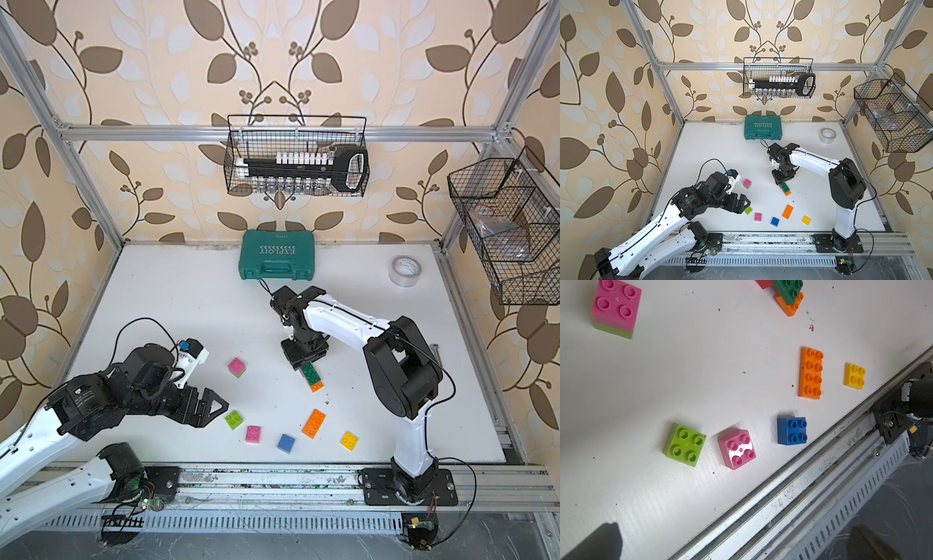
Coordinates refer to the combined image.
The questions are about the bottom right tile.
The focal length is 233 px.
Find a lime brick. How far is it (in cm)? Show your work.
Position in the image: (685, 445)
Edge pixels: (667, 438), (701, 451)
Apparent size = sqrt((701 - 667)^2 + (451 - 438)^2) = 36 px
True size ≈ 3.5 cm
Depth = focal length * true size / apparent size = 233 * 3.5 / 36 = 22.7 cm
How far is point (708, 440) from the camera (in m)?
0.257
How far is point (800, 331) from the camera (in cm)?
32.0
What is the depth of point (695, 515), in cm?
24.9
